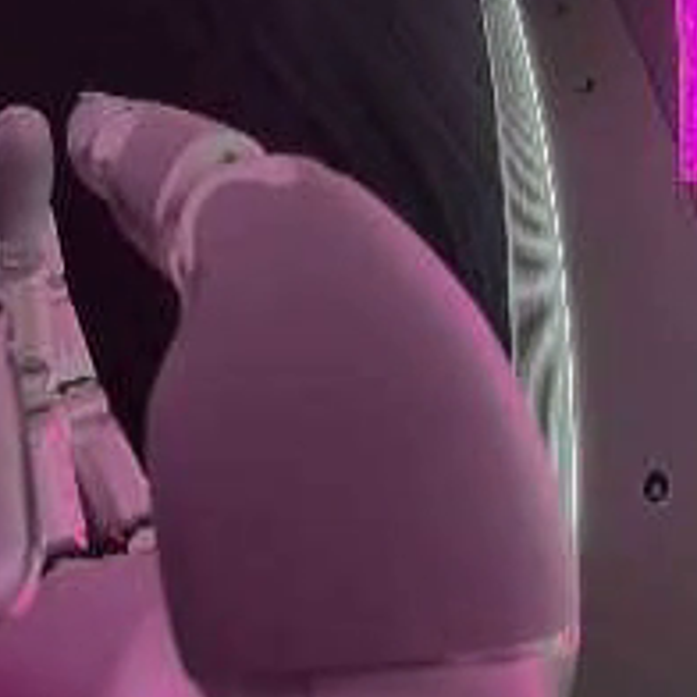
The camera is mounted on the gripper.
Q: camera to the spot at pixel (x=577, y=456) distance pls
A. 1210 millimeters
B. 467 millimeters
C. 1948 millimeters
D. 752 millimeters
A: C.
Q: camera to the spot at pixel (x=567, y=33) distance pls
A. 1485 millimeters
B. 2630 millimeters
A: B.
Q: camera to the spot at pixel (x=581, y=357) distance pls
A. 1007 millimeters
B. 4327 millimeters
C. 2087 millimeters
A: C.
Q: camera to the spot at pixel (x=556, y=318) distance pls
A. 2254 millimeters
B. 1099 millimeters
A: A.
